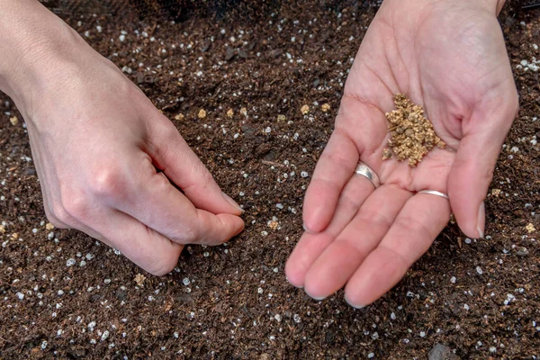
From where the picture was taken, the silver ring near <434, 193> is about 37.3 cm away.
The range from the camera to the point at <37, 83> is 38.3 cm.
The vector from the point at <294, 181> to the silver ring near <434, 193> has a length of 9.0 cm.
